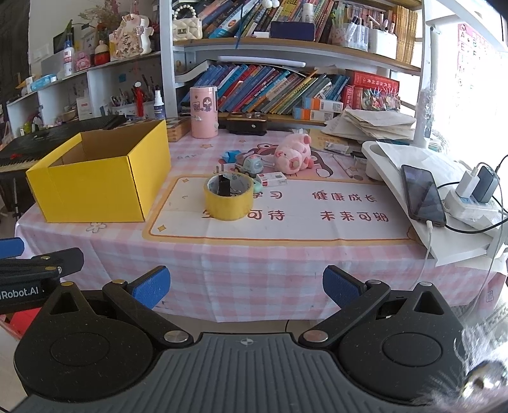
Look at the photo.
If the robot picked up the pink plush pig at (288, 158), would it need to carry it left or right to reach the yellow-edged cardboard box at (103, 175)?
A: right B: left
B: left
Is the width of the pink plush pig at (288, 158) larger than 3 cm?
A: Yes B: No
A: Yes
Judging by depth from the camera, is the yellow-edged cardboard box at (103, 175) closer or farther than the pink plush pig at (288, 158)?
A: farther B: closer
B: closer
